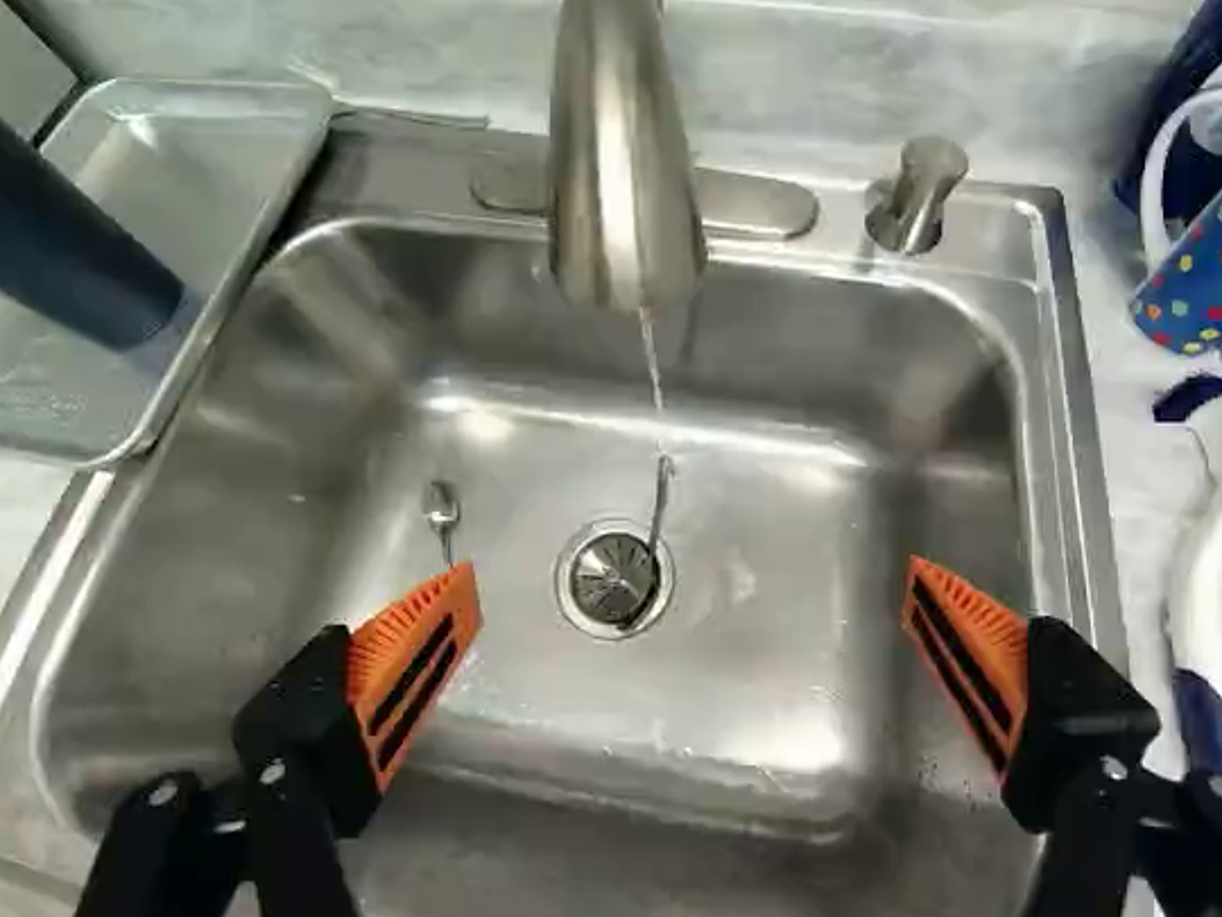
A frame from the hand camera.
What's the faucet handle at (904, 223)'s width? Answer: about 37 millimeters
